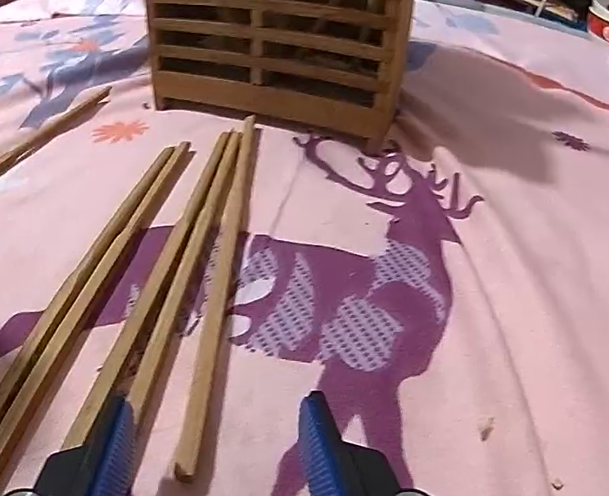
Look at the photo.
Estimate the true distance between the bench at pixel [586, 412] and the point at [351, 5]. Close to 202 millimetres.
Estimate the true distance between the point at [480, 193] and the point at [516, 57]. Close to 237 millimetres.
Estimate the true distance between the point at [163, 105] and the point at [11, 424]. Close to 217 millimetres.
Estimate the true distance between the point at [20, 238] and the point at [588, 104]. Close to 401 millimetres.
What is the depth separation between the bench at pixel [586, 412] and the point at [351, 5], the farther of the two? The point at [351, 5] is farther by 80 millimetres.
